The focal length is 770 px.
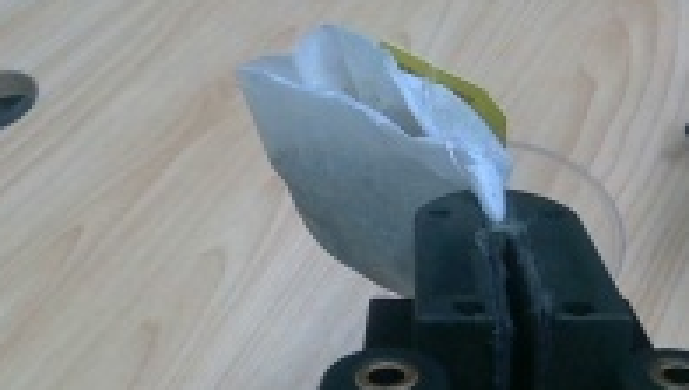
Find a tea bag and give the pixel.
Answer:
[367,163]

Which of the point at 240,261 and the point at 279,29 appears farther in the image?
the point at 279,29

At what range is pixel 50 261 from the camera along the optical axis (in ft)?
1.10

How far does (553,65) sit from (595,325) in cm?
34.3

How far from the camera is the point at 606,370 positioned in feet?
0.25

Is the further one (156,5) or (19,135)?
(156,5)

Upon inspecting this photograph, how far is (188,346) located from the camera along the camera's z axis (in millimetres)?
300

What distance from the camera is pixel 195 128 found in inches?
15.13

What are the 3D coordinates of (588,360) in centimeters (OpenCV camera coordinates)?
(2.5, 1.7, 7.7)

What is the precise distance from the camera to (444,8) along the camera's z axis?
0.44 meters

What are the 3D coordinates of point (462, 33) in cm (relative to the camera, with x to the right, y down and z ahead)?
(6.6, -8.9, 42.1)

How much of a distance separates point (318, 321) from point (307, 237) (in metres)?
0.04

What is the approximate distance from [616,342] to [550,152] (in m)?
0.29

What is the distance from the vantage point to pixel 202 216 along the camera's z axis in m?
0.34

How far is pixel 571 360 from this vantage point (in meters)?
0.08

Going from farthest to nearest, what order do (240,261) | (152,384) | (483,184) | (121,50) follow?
(121,50), (240,261), (152,384), (483,184)

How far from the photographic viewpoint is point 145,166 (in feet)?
1.21

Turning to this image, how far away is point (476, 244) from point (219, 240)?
0.820 feet
